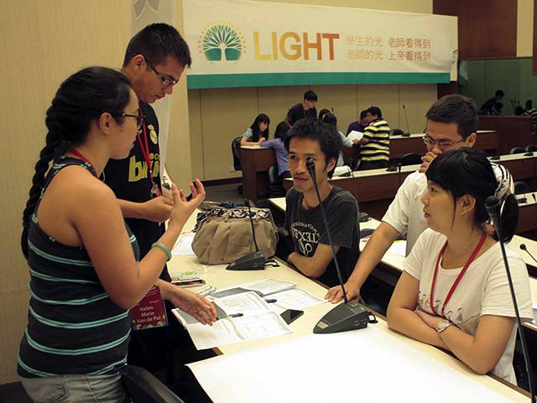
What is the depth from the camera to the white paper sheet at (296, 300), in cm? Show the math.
Edges: (267, 297), (324, 301)
True size parallel to the image plane ≈ 20.1 cm
Size in pixels = sqrt((324 - 267)^2 + (301 - 297)^2) = 57 px
Focal length ≈ 540 px
Distance from the camera = focal length * true size / size in pixels = 540 * 20.1 / 57 = 190.4 cm
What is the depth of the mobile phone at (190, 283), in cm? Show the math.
Edges: (172, 284), (205, 282)
True size parallel to the image plane ≈ 13.1 cm
Size in pixels = sqrt((205 - 172)^2 + (284 - 282)^2) = 33 px
Distance from the camera = focal length * true size / size in pixels = 540 * 13.1 / 33 = 214.4 cm
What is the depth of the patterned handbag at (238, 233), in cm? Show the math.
Edges: (193, 237), (277, 237)
True size parallel to the image plane ≈ 37.3 cm
Size in pixels = 277 - 193 = 84 px
Distance from the camera = focal length * true size / size in pixels = 540 * 37.3 / 84 = 239.8 cm
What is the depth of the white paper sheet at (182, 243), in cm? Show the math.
Edges: (184, 233), (184, 255)
True size parallel to the image plane ≈ 11.3 cm
Size in pixels = 255 - 233 = 22 px
Distance from the camera = focal length * true size / size in pixels = 540 * 11.3 / 22 = 277.4 cm
